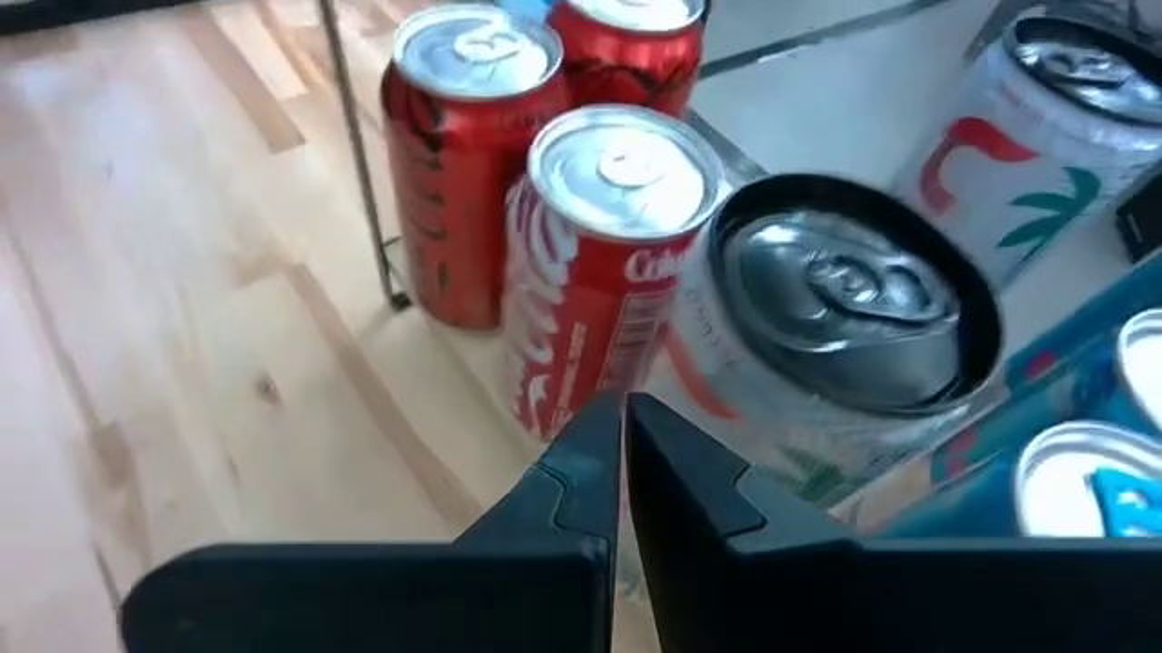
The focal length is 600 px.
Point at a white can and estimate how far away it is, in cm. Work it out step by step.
Pixel: (1043, 146)
Opposite edges: (970, 72), (1113, 203)
Span in pixels = sqrt((1113 - 970)**2 + (203 - 72)**2) = 194 px
True span ~ 5.7 cm
Distance = focal length * true span / span in pixels = 600 * 5.7 / 194 = 17.6 cm
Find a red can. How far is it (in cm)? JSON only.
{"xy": [474, 91], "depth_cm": 17.6}
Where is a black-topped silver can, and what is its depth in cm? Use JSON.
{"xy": [828, 356], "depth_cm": 10.7}
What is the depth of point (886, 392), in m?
0.11
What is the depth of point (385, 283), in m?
0.32
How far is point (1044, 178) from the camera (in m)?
0.17
